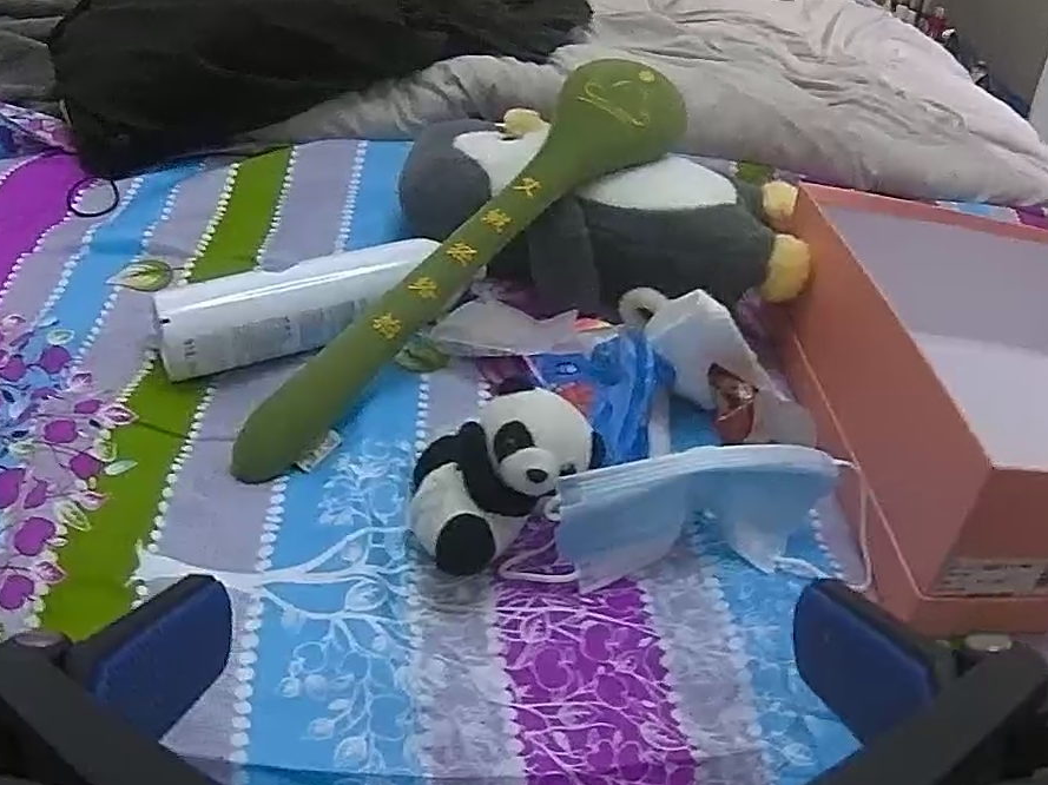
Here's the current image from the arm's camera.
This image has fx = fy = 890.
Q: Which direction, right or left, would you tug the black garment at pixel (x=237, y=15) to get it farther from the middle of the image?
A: left
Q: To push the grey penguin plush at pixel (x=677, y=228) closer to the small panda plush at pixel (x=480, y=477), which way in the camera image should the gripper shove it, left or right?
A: left
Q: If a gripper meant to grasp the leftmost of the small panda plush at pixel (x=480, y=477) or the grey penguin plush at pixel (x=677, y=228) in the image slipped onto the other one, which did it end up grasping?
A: the grey penguin plush
